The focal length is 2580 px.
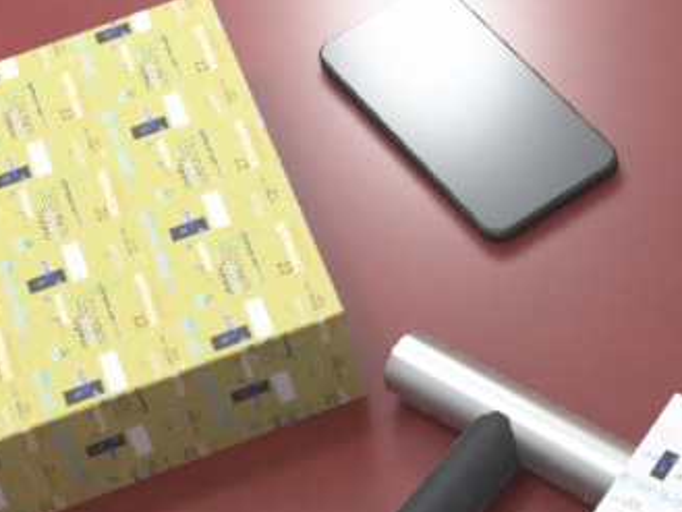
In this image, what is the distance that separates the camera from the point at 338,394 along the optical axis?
3.404ft

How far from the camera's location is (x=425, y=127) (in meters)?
1.116

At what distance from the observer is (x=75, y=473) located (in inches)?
40.18

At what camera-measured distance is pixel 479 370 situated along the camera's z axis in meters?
1.011

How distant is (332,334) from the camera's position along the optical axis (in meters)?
1.008
